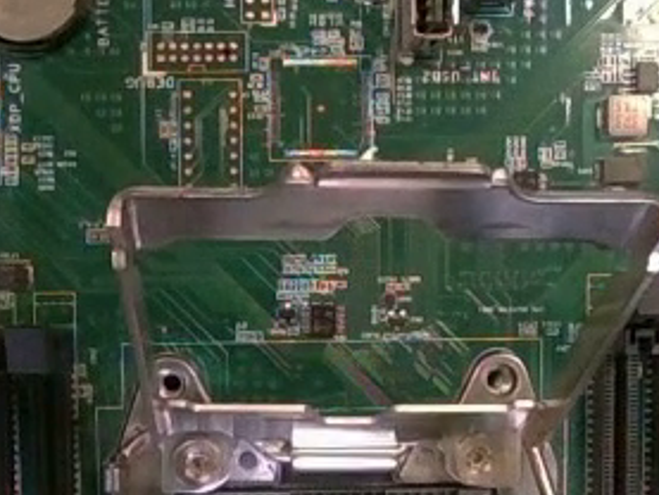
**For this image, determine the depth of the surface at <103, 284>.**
15.7 centimeters

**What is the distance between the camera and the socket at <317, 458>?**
15.2 centimeters

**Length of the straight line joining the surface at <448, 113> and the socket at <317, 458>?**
6.2 centimeters

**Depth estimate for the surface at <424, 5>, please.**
15.1 centimeters

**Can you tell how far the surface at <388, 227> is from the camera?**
16.1 centimeters

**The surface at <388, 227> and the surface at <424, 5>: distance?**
3.6 centimeters

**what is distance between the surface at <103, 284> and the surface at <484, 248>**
6.5 centimeters

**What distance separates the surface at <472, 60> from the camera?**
16.3 centimeters

